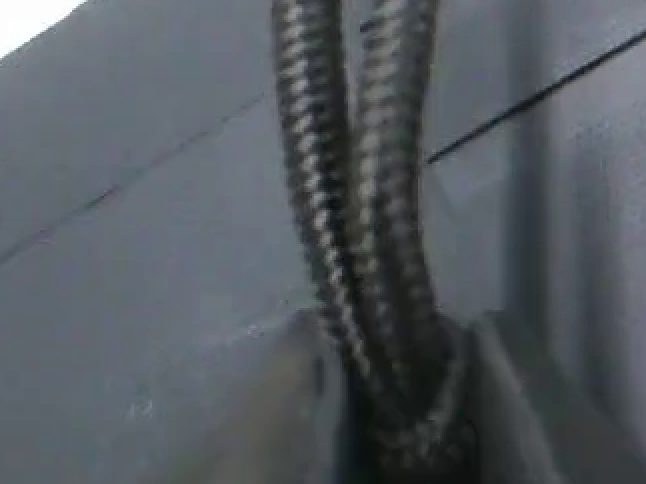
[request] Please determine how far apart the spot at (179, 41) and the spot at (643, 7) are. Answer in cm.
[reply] 10.6 centimeters
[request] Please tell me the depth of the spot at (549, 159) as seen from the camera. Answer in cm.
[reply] 18.1 centimeters
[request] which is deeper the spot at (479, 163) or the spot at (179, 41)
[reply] the spot at (179, 41)
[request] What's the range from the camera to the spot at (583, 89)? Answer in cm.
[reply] 18.3 centimeters
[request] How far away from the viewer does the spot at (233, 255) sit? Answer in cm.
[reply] 19.7 centimeters
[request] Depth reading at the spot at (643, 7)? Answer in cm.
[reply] 18.3 centimeters
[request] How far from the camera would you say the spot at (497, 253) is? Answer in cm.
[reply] 17.8 centimeters
